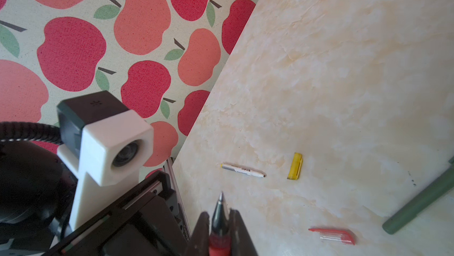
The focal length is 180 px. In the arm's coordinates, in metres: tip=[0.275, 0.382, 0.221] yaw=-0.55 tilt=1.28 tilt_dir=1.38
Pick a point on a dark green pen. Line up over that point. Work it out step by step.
Dark green pen: pixel (391, 224)
Spot straight below the gripper: (358, 247)
Gap right in the image: about 0.039 m
Gap up in the image: about 0.017 m
Image right, in the arm's axes = (cos(yaw), sin(yaw)) = (cos(-0.55), sin(-0.55)) = (0.853, -0.523)
Image up, in the arm's axes = (-sin(yaw), cos(yaw)) = (0.523, 0.853)
Move = gap right * image right + gap up * image up = 0.039 * (0.853, -0.523) + 0.017 * (0.523, 0.853) = (0.042, -0.006) m
Goal = tip + move = (0.275, 0.382) + (0.042, -0.006) = (0.317, 0.376) m
Length of the move = sqrt(0.042^2 + (-0.006)^2) = 0.042 m
Lined up to begin with (within 0.02 m)? 0.042 >= 0.02, so no
